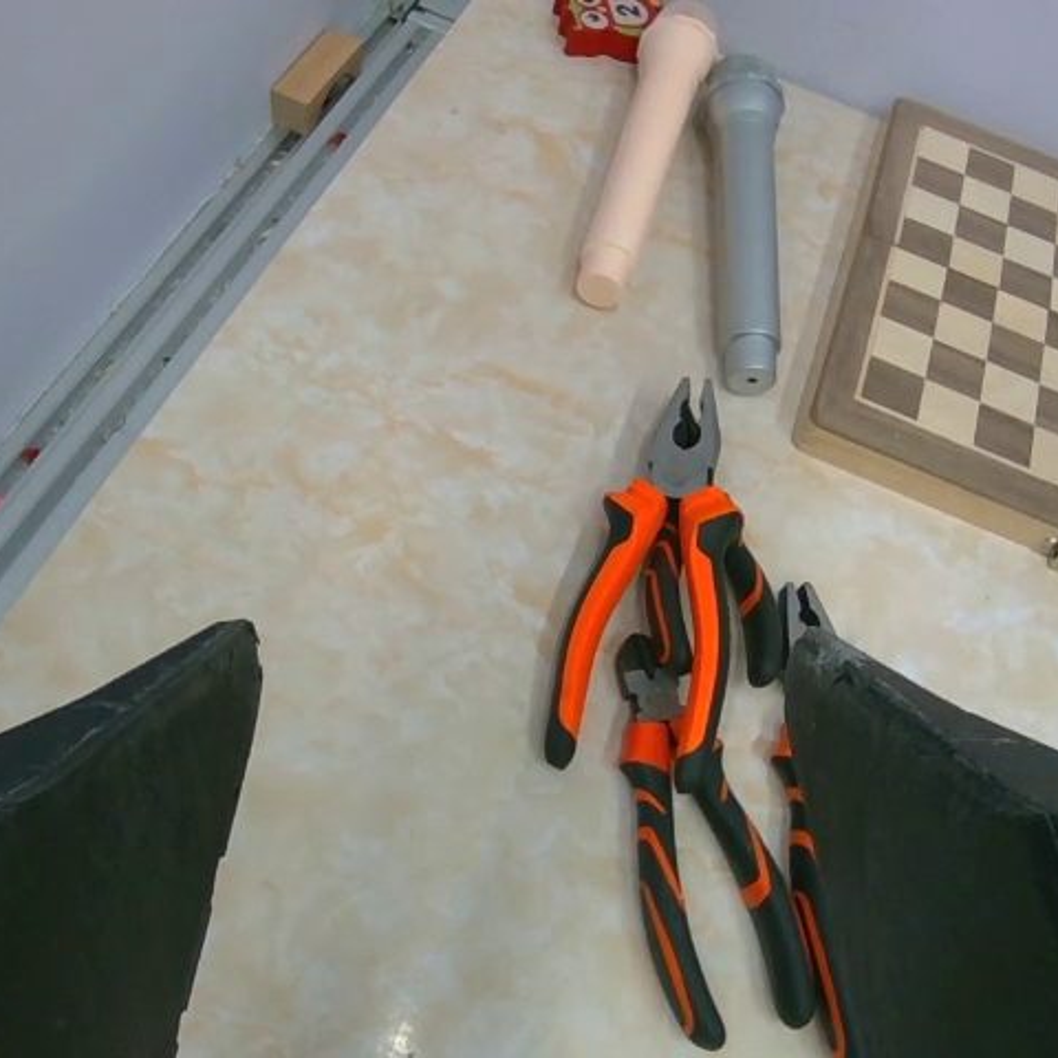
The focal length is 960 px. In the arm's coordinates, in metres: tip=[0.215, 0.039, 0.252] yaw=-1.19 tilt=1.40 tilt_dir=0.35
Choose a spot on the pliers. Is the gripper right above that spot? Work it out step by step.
Pliers: at (671, 505)
Spot straight below the gripper: (404, 904)
Gap right in the picture ≈ 0.107 m
Gap up in the picture ≈ 0.166 m
Picture right, in the arm's axes = (cos(yaw), sin(yaw)) = (cos(-1.19), sin(-1.19)) = (0.372, -0.928)
Picture up, in the arm's axes = (-sin(yaw), cos(yaw)) = (0.928, 0.372)
Move = gap right × picture right + gap up × picture up = 0.107 × (0.372, -0.928) + 0.166 × (0.928, 0.372) = (0.194, -0.038) m
Goal = tip + move = (0.215, 0.039) + (0.194, -0.038) = (0.409, 0.001) m
Distance to move = √(0.194² + (-0.038)²) = 0.198 m
Lined up (within 0.02 m)? 0.198 ≥ 0.02, so no
